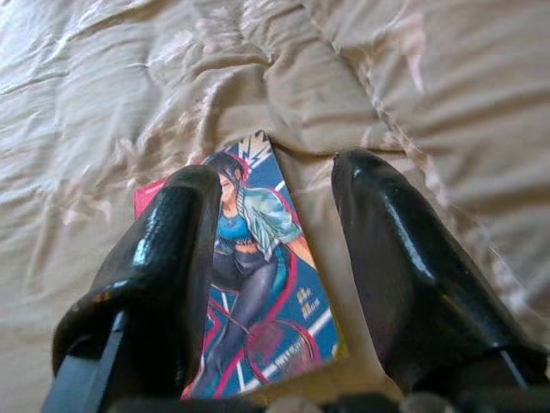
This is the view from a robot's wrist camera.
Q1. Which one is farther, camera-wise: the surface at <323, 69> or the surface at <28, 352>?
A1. The surface at <323, 69>.

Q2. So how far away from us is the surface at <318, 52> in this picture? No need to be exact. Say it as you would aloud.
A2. Thirty-nine centimetres.

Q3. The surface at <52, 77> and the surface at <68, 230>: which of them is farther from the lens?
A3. The surface at <52, 77>.

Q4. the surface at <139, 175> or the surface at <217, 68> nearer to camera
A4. The surface at <139, 175>.

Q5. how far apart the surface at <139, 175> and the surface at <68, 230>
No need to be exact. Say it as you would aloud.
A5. Nine centimetres.

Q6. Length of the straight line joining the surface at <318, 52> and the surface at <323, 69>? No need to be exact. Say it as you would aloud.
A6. Three centimetres.

